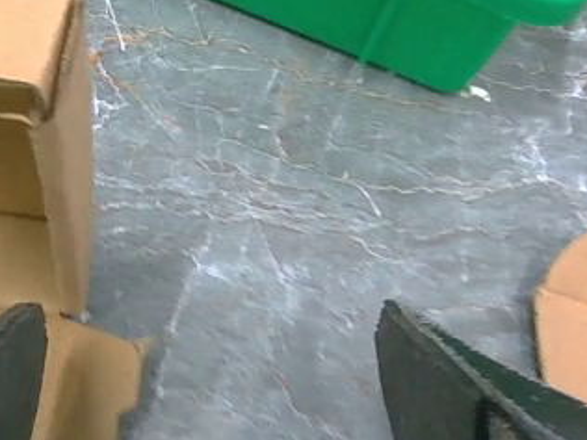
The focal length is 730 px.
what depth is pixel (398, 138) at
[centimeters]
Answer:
24.1
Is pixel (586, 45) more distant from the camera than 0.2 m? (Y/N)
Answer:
Y
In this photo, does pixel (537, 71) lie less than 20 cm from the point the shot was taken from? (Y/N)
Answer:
N
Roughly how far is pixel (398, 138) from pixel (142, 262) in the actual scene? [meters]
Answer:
0.095
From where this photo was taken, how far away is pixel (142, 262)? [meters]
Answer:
0.197
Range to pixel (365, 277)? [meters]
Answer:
0.212
